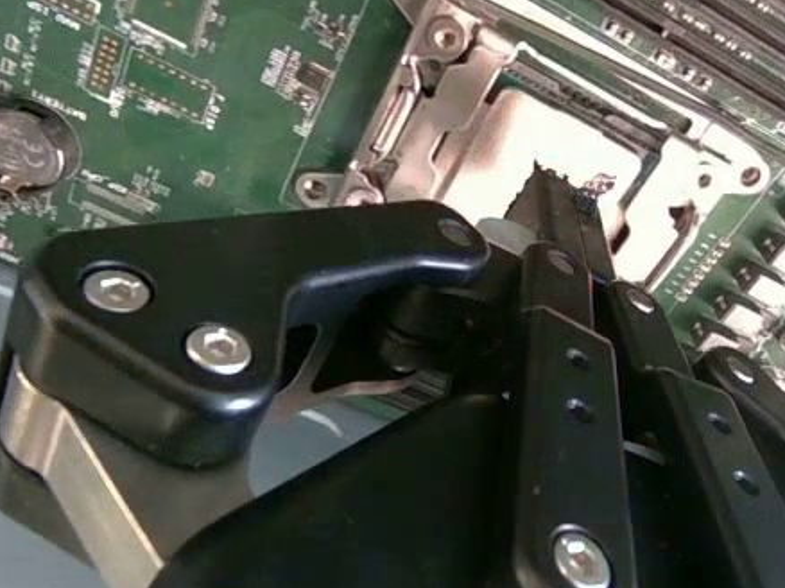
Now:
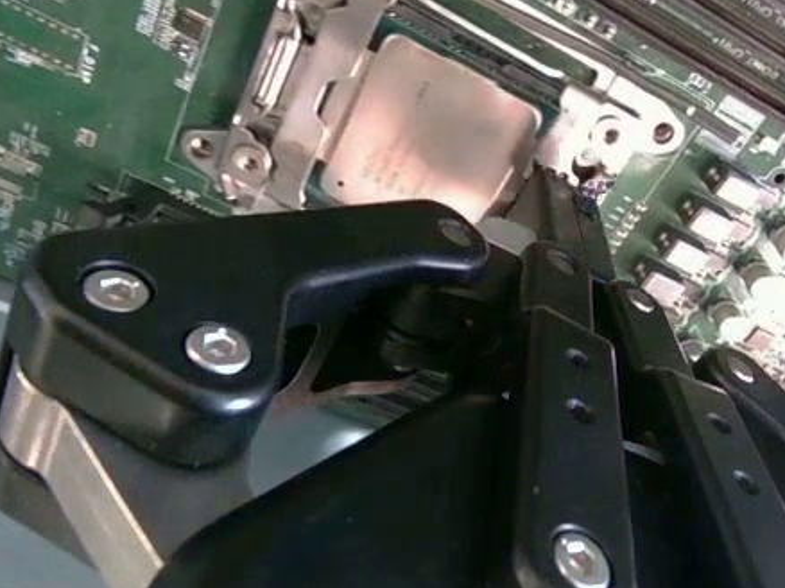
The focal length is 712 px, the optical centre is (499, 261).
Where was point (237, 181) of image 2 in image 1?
hidden
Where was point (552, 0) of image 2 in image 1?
[654, 56]
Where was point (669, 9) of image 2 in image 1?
[762, 64]
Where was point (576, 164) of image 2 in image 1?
[670, 205]
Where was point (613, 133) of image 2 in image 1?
[706, 177]
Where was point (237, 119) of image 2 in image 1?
[354, 164]
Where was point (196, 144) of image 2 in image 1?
[308, 185]
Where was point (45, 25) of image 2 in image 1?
[176, 77]
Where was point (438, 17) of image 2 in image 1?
[548, 71]
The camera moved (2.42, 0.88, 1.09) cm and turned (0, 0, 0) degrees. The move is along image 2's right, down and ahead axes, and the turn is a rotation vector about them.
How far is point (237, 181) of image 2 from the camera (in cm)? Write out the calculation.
In image 1: hidden, so can't triangulate
Depth: about 16.9 cm
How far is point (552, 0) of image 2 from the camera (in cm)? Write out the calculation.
In image 1: (654, 56)
Lens distortion: small
Without the rotation = (654, 56) rotated by (0, 0, 0) degrees = (654, 56)
Disparity in x = 654 - 552 = 102 px
Pixels from centre = 654 - 499 = 155 px
Depth = (focal length * move right - pixels from centre * move ahead) / disparity = (712 * 2.42 - 155 * 1.09) / 102 = (1723.04 - 168.95) / 102 = 1554.09 / 102 = 15.2 cm
